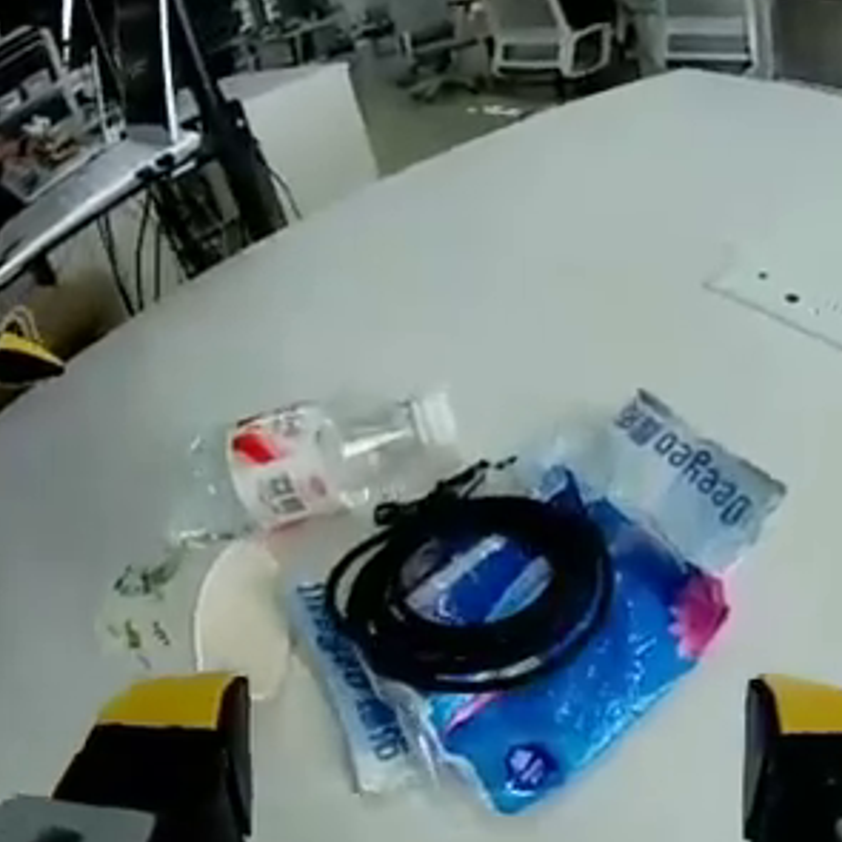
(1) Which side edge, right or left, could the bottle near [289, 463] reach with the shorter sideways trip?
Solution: left
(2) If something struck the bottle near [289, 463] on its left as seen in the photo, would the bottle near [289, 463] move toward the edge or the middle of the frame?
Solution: the middle
